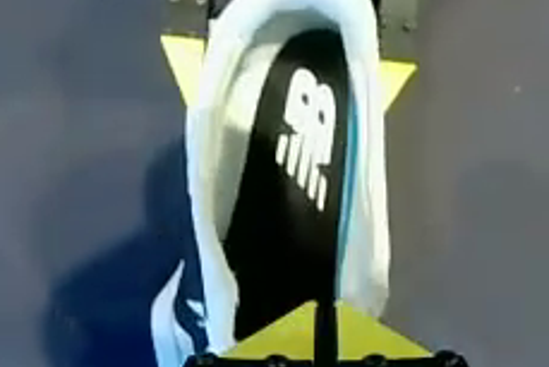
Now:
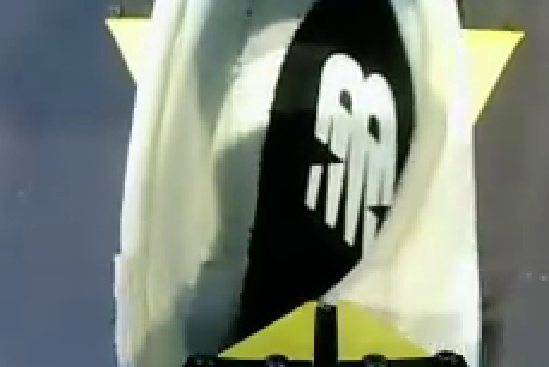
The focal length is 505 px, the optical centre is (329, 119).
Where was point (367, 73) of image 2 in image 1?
[320, 82]
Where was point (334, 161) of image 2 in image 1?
[294, 133]
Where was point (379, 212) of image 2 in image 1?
[327, 170]
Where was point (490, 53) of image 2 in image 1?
[392, 79]
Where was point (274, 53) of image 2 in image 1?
[267, 67]
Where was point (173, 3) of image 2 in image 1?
[235, 49]
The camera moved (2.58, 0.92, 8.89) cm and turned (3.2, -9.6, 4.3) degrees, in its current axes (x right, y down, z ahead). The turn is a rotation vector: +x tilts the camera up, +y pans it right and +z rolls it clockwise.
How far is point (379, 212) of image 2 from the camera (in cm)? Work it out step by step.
Match in image 1: (327, 170)
Lens distortion: small
With the camera's turn undone = (327, 170) rotated by (-3.2, 9.6, -4.3) degrees = (418, 196)
Shift in x = 418 - 379 = 39 px
Pixels from centre = 418 - 329 = 89 px
Depth = (focal length * move right - pixels from centre * move ahead) / shift = (505 * 2.58 - 89 * 8.89) / 39 = (1302.9 - 791.21) / 39 = 511.69 / 39 = 13.1 cm
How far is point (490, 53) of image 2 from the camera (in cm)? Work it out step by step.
Match in image 1: (392, 79)
Lens distortion: too large to triangulate
Depth by eye: about 14.2 cm
